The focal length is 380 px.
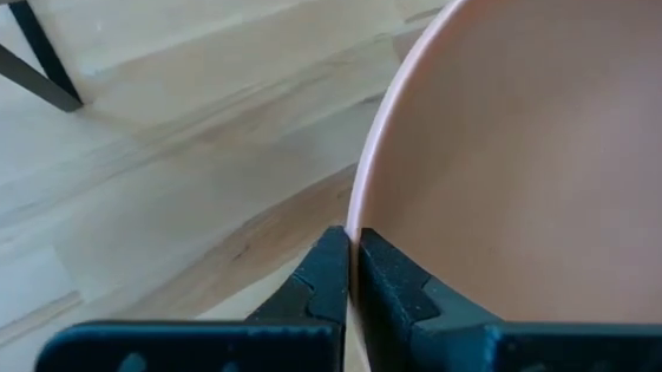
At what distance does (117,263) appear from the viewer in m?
0.246

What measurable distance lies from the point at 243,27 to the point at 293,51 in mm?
41

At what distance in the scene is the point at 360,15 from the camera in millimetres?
325

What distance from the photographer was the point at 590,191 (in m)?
0.142

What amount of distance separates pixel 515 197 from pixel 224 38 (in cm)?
23.3

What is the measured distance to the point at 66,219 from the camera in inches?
9.29

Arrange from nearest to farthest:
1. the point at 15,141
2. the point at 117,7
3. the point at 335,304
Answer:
1. the point at 335,304
2. the point at 15,141
3. the point at 117,7

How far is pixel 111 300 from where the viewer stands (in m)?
0.244

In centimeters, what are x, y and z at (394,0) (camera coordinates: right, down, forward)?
(5.7, -16.6, 33.9)

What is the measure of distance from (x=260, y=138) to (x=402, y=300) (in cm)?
23.7

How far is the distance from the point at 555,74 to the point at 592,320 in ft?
0.315

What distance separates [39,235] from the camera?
0.755ft

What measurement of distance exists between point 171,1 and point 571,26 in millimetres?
252

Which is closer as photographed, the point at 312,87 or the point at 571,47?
the point at 571,47

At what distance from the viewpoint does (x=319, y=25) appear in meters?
0.310

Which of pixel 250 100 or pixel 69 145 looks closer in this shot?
pixel 69 145

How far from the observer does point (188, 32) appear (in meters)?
0.270

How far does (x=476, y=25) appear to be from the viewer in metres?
0.114

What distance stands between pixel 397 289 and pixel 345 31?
29.0 cm

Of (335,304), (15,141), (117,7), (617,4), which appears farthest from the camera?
(117,7)

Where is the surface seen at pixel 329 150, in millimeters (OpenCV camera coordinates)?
(-1, -29, 309)

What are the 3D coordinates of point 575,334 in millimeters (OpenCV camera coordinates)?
(23, 14, 36)
